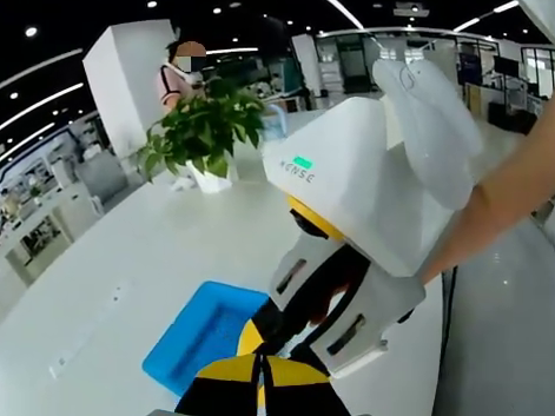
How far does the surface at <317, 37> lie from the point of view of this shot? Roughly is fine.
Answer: 4680 millimetres from the camera.
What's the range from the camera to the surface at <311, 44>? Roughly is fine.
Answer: Roughly 4734 millimetres from the viewpoint.
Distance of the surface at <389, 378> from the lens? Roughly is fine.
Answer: Approximately 220 millimetres.
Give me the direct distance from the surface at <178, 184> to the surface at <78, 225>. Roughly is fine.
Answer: I get 1913 millimetres.
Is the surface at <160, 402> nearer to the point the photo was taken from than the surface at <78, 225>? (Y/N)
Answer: Y.
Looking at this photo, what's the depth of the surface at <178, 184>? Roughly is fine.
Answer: About 866 millimetres.
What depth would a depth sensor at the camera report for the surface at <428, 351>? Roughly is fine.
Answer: I'd estimate 231 millimetres.
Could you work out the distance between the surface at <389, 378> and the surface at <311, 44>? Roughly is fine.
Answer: Best guess: 6013 millimetres.
